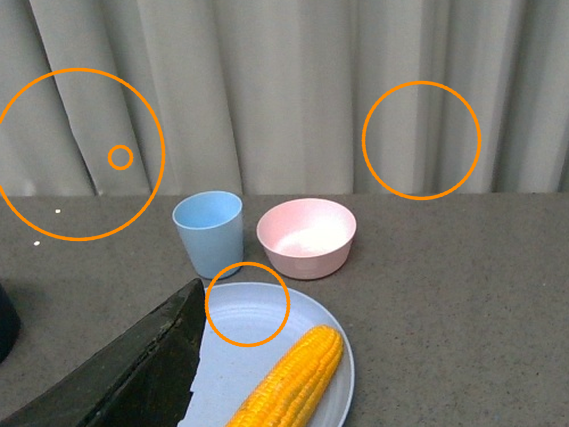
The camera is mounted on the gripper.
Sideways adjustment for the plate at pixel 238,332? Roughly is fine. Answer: Best guess: 12 cm to the left.
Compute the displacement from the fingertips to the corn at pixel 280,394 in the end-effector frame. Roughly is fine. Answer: Roughly 6 cm to the left, 24 cm down and 15 cm forward.
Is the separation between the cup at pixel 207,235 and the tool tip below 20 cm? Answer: No
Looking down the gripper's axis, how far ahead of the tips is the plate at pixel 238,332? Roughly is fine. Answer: About 25 cm, forward only.
